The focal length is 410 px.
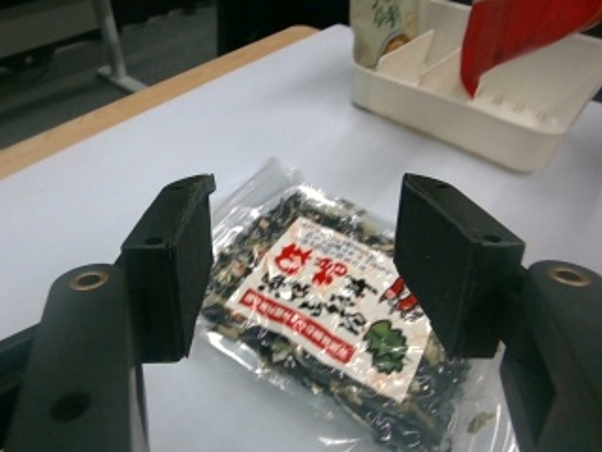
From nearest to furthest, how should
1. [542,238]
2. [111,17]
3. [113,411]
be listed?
1. [113,411]
2. [542,238]
3. [111,17]

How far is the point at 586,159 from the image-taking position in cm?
43.7

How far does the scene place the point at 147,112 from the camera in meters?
0.445

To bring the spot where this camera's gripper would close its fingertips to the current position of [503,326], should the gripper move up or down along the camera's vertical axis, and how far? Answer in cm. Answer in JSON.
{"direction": "down", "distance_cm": 2.5}

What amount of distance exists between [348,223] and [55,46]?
7.389 ft

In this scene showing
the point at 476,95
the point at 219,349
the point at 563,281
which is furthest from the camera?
the point at 476,95

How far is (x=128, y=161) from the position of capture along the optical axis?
0.379m

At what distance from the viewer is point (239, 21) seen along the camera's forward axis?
1.504 m

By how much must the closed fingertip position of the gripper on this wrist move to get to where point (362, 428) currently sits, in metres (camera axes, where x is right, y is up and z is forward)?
(0.032, -0.109, 0.104)

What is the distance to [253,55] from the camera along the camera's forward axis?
0.606 m

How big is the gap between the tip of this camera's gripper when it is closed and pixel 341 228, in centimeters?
21.3

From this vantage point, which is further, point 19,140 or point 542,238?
point 19,140

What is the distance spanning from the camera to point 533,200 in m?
0.381

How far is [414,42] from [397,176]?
0.625 feet

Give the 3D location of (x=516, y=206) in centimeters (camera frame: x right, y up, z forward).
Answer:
(19.2, 1.8, 37.4)

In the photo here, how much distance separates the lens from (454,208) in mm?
93

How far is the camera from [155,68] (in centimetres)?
200.6

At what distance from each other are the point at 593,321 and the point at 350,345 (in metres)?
0.188

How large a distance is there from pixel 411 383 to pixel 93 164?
32.6 centimetres

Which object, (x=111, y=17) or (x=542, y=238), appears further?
(x=111, y=17)

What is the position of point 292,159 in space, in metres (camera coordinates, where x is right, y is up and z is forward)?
(-0.009, 0.065, 0.399)

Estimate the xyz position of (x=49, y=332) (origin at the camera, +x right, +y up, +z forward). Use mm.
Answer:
(-39, -16, 61)

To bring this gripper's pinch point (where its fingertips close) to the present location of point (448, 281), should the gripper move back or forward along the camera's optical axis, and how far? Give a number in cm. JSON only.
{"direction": "back", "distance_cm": 1.8}

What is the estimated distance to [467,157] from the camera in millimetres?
424

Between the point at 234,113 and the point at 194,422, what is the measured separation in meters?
0.330

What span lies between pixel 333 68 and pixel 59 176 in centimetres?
37.0

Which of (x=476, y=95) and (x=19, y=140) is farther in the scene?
(x=19, y=140)
